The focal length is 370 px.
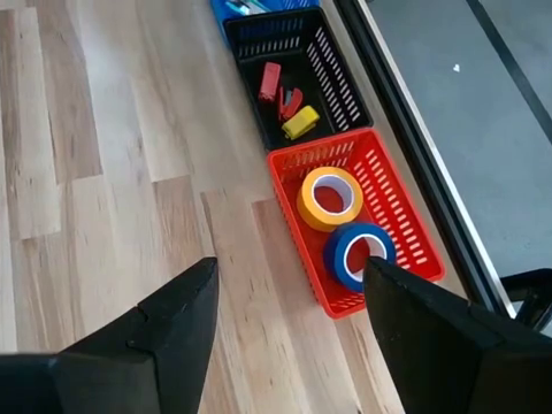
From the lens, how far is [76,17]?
422 mm

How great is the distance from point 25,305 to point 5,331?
0.082ft

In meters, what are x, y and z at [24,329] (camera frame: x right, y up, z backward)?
(-0.214, -0.104, -0.302)

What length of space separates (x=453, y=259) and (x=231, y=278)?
229 mm

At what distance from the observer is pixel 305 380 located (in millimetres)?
328

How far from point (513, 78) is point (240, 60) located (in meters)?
1.77

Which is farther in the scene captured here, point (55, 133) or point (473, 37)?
point (473, 37)

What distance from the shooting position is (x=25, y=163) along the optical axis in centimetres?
35.1

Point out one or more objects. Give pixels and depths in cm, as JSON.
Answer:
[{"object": "red basket", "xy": [406, 231], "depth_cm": 35.2}]

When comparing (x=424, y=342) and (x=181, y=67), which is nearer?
(x=424, y=342)

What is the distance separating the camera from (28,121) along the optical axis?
0.37 metres

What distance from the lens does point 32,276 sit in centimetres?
31.7

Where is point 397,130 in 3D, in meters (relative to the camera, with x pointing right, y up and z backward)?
(0.140, 0.089, -0.436)

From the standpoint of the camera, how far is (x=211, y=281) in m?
0.09

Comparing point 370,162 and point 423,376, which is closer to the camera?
point 423,376

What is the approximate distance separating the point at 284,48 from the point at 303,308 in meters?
0.30

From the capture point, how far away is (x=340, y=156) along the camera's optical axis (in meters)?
0.39

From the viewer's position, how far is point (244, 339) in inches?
13.01
